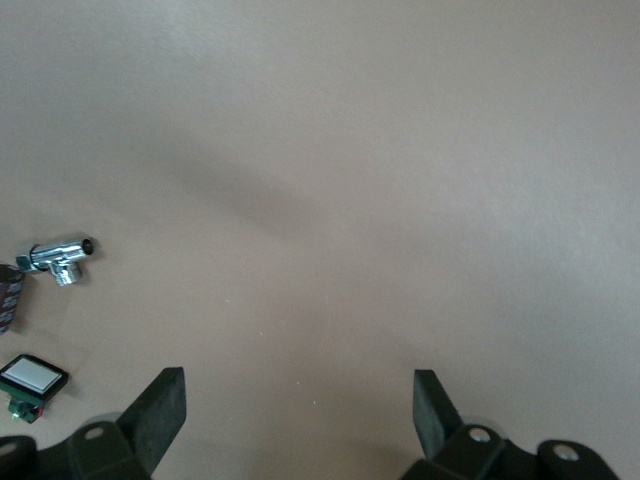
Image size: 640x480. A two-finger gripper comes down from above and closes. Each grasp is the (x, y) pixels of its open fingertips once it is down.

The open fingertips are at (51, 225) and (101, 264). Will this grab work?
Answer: Yes

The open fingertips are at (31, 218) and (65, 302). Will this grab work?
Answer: Yes

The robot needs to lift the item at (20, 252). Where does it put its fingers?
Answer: [[46, 231], [69, 292]]

